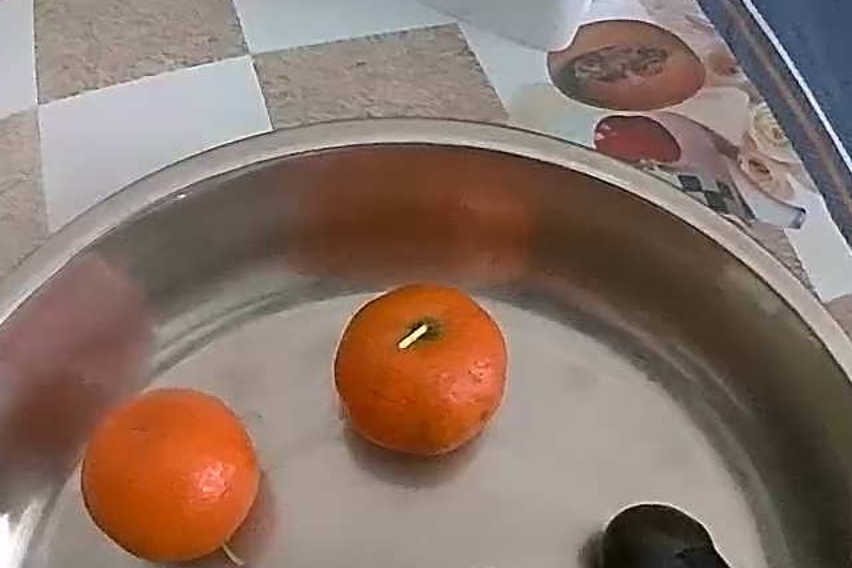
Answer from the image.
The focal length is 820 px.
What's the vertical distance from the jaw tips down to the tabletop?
Roughly 49 millimetres
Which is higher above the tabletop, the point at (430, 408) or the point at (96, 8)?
The point at (430, 408)
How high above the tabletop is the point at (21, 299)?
Roughly 31 millimetres
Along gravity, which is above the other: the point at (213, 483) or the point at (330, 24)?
The point at (213, 483)
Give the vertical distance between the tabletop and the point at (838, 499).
Roughly 20 millimetres
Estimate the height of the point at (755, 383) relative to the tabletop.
Roughly 16 millimetres
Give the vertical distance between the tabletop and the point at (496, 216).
Roughly 19 millimetres
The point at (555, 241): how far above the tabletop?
Roughly 17 millimetres
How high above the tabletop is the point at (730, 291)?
Roughly 26 millimetres
